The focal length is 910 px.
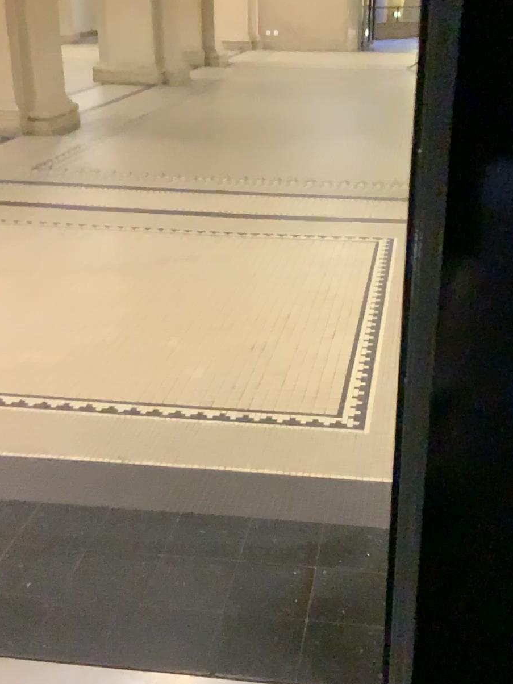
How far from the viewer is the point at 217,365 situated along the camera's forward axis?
11.5 feet

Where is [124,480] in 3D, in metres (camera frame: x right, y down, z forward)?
(-0.39, 0.41, 2.69)

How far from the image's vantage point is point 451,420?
1.13 meters

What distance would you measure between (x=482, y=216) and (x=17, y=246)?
4.29 metres

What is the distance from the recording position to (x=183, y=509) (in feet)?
8.37

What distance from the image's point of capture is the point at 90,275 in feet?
14.9

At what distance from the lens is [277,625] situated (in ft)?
6.80

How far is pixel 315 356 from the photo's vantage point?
3547mm

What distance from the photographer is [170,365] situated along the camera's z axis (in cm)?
350

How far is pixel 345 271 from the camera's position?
4.56 m

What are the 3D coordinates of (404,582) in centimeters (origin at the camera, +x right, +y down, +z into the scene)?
(26, 42, 157)

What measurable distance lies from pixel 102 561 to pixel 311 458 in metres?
0.76

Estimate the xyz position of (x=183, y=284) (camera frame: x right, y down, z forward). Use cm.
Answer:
(-35, -28, 441)

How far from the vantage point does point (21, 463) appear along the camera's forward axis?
9.13 ft
